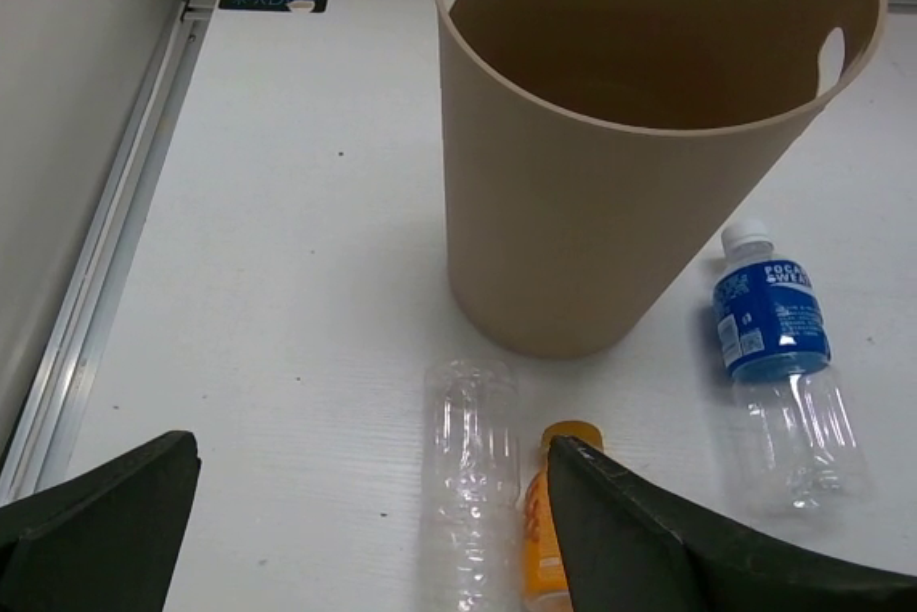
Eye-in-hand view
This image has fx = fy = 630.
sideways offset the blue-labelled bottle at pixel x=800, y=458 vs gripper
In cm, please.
right by 28.9cm
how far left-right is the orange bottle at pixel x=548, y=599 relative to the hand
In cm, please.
right by 9.5cm
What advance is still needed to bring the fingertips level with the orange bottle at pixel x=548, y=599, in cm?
4.8cm
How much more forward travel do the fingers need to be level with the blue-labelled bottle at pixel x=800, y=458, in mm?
151mm
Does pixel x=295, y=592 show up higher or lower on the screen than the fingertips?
lower
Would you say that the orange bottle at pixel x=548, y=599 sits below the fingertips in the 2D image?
yes
